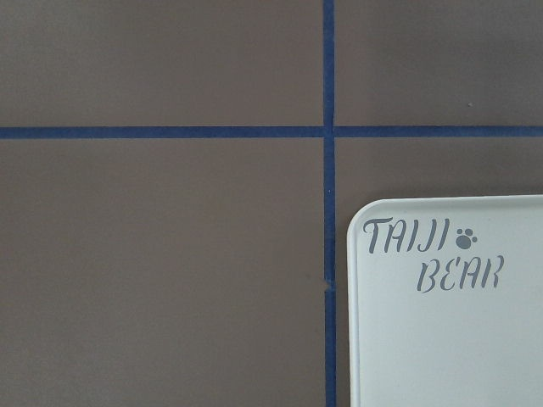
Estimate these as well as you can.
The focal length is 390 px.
3D distance between pixel (x=372, y=203) and pixel (x=526, y=354) ... 201 mm
depth reading for pixel (x=372, y=203) ... 342 mm
pixel (x=3, y=83) depth value ... 329 mm
measured depth of pixel (x=461, y=199) ... 348 mm
real distance pixel (x=461, y=199) to pixel (x=412, y=310) ... 107 mm
